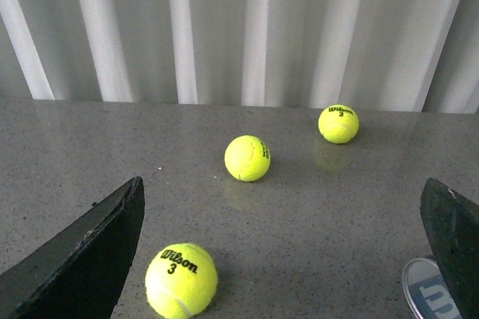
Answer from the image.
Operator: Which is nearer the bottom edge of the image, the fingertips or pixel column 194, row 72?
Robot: The fingertips are nearer the bottom of the image than pixel column 194, row 72.
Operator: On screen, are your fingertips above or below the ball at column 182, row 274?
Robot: In the shot, the fingertips are above the ball at column 182, row 274.
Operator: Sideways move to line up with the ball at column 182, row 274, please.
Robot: Should be 7.0 cm left.
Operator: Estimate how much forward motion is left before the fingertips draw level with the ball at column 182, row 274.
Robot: 12.0 cm or so.
